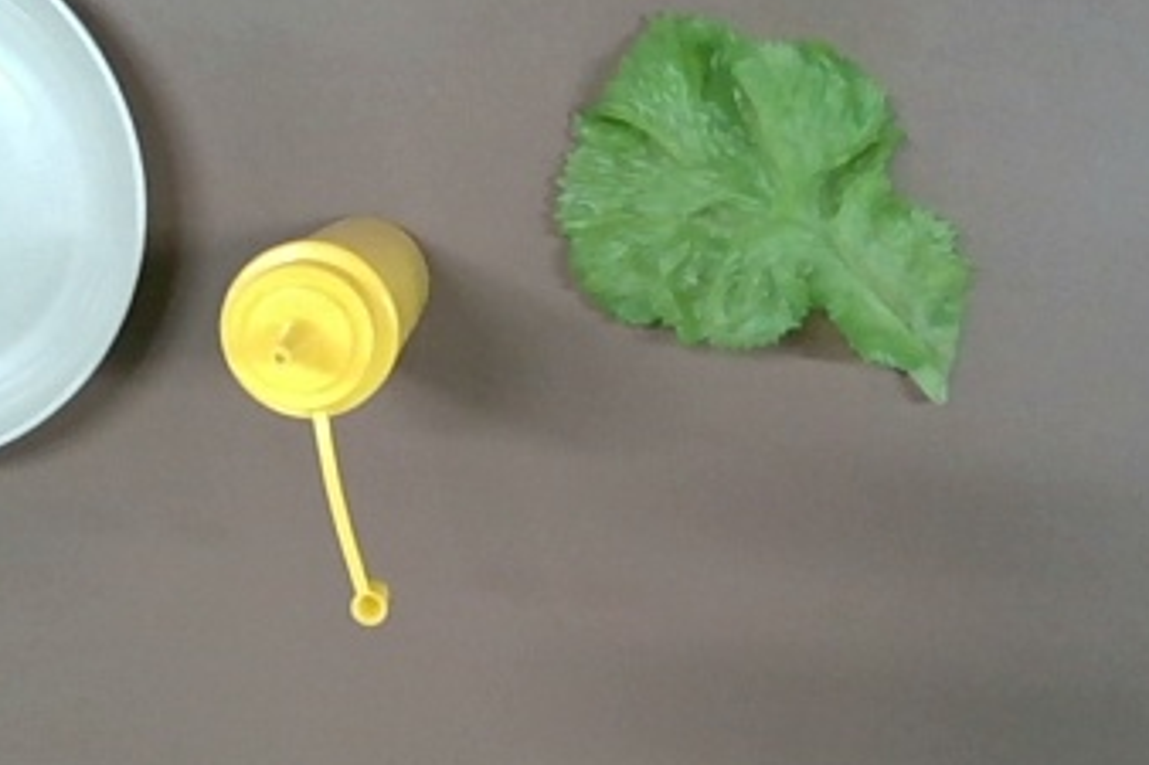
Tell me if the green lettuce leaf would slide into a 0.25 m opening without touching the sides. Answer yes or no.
yes
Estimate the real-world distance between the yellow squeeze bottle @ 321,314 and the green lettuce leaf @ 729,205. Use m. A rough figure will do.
0.19 m
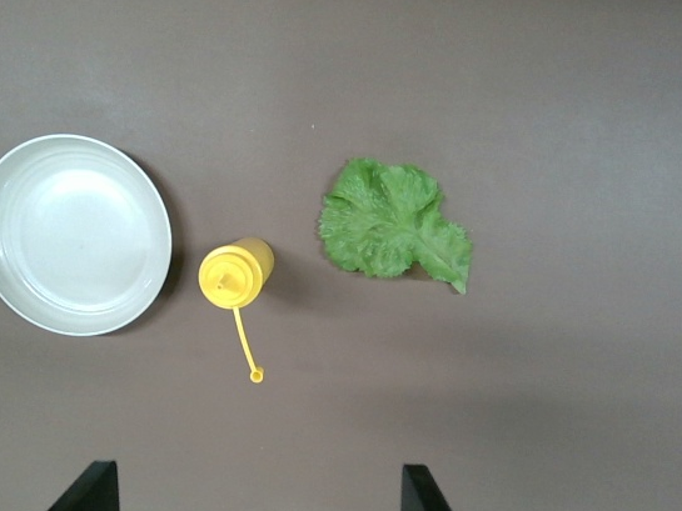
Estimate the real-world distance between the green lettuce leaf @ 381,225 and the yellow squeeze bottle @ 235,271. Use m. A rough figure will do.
0.19 m
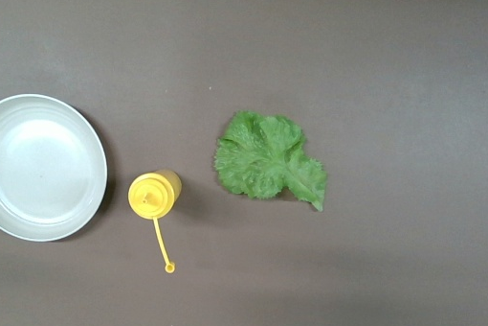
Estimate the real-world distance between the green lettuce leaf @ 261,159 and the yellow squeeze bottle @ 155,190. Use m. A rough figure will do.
0.19 m
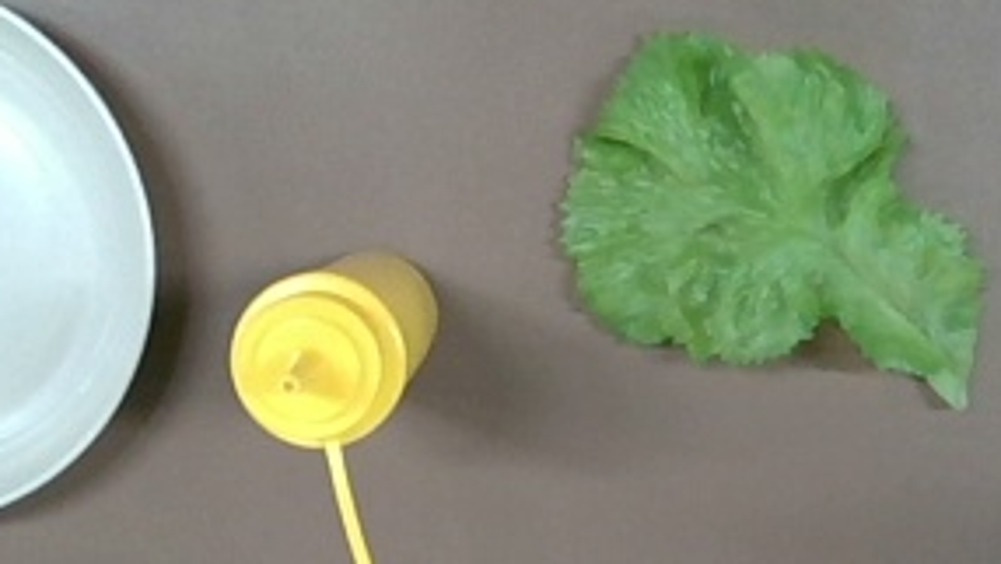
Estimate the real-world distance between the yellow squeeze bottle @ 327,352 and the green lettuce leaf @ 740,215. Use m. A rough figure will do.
0.19 m
